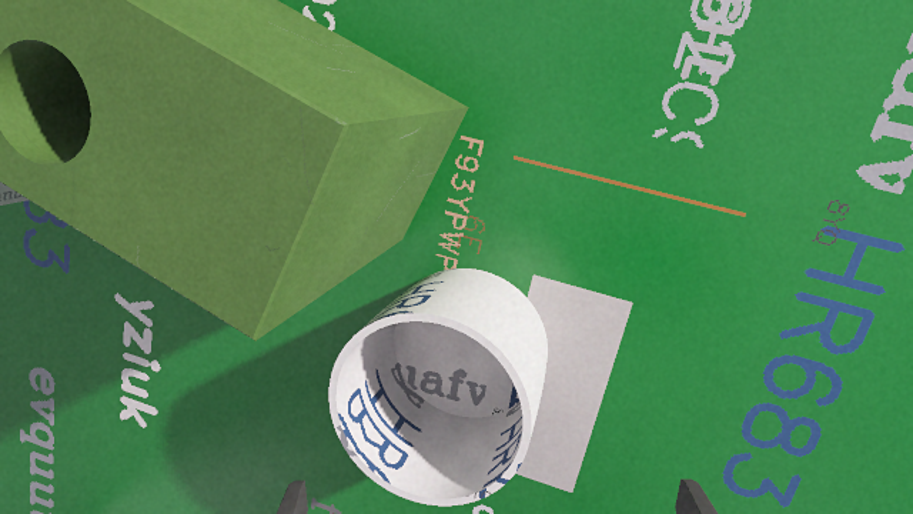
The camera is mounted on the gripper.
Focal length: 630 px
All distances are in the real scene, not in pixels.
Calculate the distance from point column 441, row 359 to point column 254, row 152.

10.2 cm

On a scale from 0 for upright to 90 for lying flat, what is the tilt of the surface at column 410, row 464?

0°

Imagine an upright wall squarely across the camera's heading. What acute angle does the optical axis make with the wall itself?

21°

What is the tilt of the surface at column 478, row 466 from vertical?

1°

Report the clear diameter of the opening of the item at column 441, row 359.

4.5 cm

